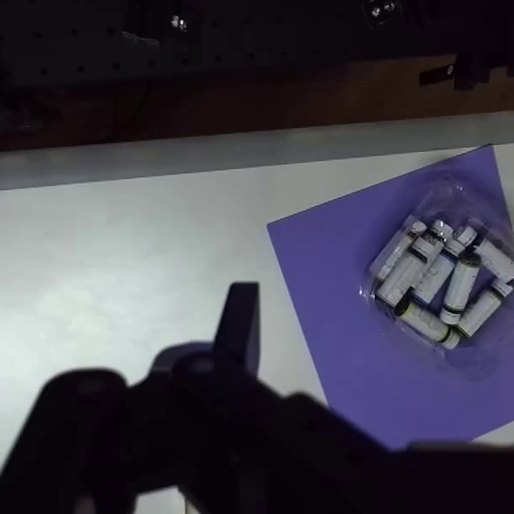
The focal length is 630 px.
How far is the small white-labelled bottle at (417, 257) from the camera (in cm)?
66.1
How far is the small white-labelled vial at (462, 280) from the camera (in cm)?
68.1
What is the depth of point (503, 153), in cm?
68.3
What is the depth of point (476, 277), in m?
0.66
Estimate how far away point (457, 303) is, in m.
0.67
